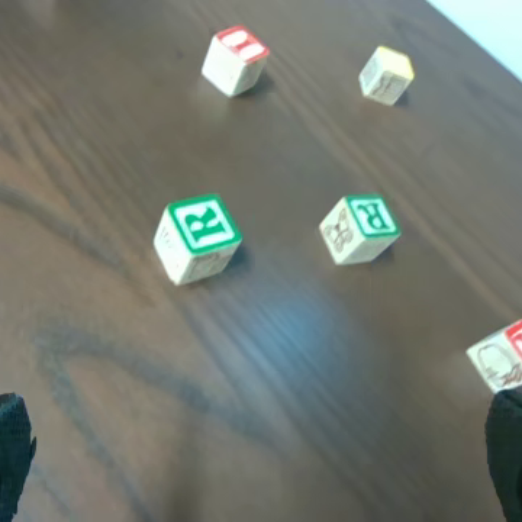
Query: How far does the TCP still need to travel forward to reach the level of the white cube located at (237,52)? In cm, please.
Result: 26.1 centimeters
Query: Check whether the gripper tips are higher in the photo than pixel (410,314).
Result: no
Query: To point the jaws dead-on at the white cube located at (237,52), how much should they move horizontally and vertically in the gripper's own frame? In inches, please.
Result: left by 0.4 inches and up by 2.6 inches
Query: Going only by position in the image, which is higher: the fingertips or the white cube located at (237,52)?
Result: the white cube located at (237,52)
